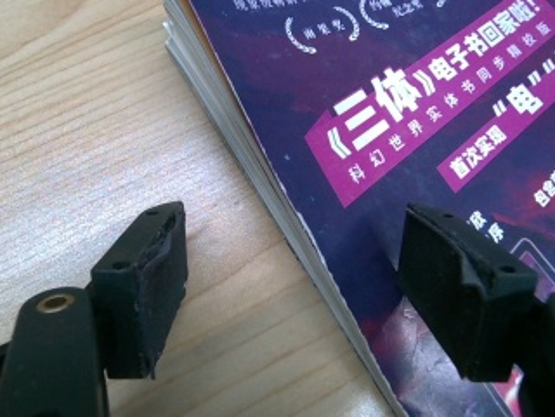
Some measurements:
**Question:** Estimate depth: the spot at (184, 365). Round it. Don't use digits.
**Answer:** Ten centimetres.

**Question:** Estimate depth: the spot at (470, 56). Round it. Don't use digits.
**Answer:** Thirteen centimetres.

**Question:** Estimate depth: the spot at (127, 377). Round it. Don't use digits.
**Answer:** Seven centimetres.

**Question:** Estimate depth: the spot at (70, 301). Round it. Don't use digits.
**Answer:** Six centimetres.

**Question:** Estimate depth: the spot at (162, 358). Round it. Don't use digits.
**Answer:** Ten centimetres.

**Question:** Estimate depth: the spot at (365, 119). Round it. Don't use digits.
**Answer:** Eleven centimetres.

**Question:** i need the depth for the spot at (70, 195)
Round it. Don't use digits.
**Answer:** Ten centimetres.

